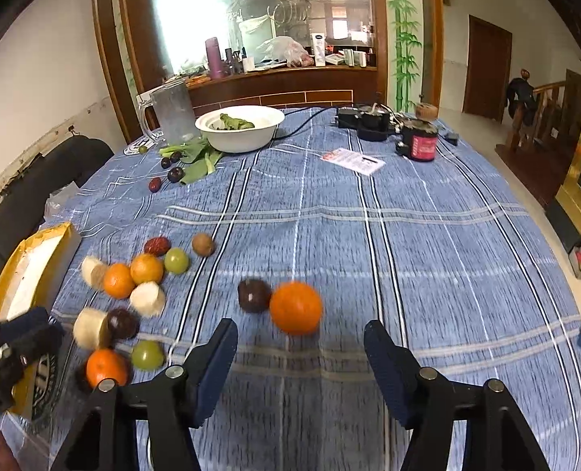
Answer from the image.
How far away from the viewer does the surface at 255,293 sit in centimetres? Answer: About 16.8 cm.
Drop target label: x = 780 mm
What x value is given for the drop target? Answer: 780 mm
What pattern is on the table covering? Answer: A checked grid pattern
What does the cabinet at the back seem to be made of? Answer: It seems to be made of wood.
How much distance separates the camera from the blue plaid tablecloth at pixel 424,263 in centimetres? Answer: About 19.1 cm.
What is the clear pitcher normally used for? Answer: It is normally used for holding and pouring drinks.
How far into the scene is the stray round orange tangerine at pixel 295,308, counting from the camera in centimetres? Answer: About 14.6 cm.
